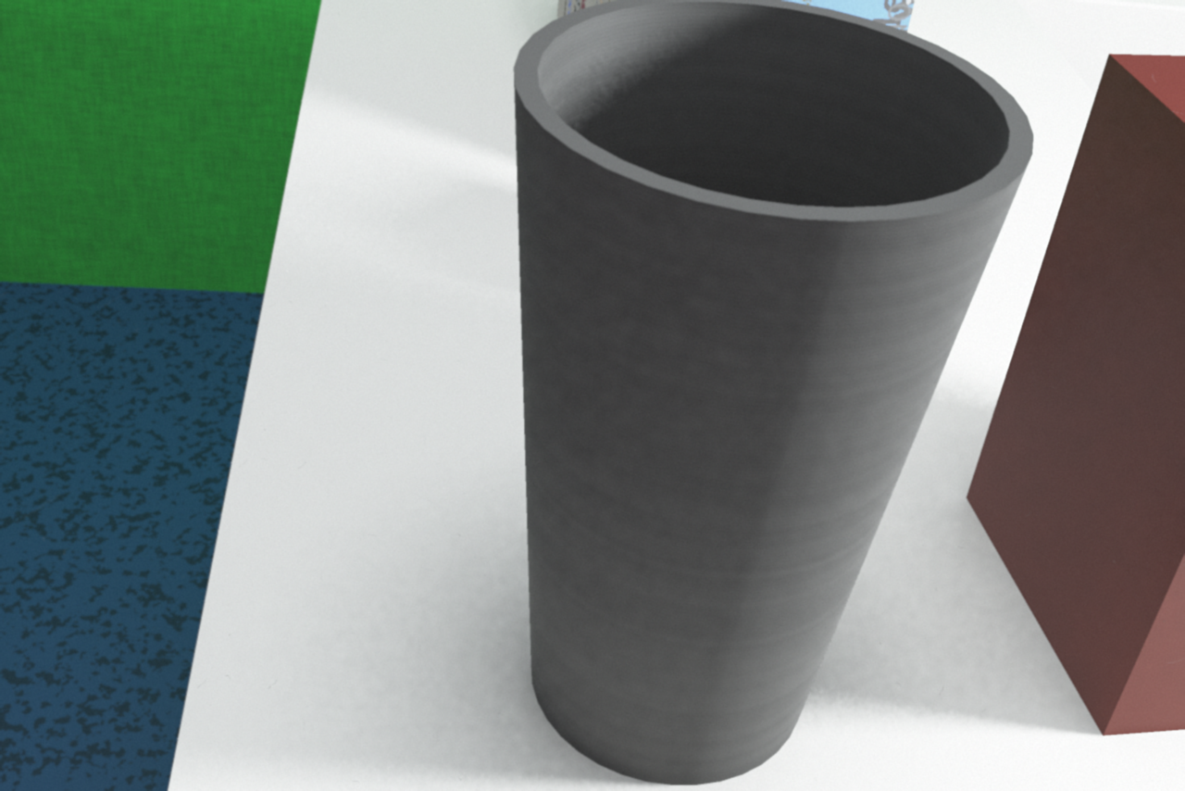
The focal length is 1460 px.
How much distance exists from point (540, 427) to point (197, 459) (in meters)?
0.750

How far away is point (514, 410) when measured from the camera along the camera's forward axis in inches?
11.87

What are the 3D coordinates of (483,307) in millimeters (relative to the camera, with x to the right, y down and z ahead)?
(-25, -20, 332)

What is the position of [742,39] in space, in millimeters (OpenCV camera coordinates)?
(22, -51, 210)

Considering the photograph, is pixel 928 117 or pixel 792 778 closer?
pixel 928 117

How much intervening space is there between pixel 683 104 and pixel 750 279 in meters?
0.059

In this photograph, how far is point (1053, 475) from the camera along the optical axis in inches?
10.17

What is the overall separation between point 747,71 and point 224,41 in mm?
807

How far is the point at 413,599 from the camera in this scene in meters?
0.254

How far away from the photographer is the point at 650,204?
16.1 cm

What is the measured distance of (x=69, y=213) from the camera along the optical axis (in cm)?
101.9

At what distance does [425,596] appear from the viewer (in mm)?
255

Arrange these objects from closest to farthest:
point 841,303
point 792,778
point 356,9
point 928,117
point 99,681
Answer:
1. point 841,303
2. point 928,117
3. point 792,778
4. point 356,9
5. point 99,681

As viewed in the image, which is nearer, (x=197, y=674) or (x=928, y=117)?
(x=928, y=117)

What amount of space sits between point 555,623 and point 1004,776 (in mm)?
79

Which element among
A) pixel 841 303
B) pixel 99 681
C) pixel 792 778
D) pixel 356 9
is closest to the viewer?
pixel 841 303

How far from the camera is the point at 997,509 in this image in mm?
279

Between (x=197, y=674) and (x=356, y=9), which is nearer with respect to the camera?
(x=197, y=674)

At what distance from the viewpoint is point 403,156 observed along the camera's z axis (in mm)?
387

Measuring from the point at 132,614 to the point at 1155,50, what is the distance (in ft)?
1.907

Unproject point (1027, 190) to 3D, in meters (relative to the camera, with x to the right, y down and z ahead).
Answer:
(0.121, -0.057, 0.407)

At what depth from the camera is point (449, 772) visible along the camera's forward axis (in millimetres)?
225

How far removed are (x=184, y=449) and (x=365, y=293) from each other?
62.1cm
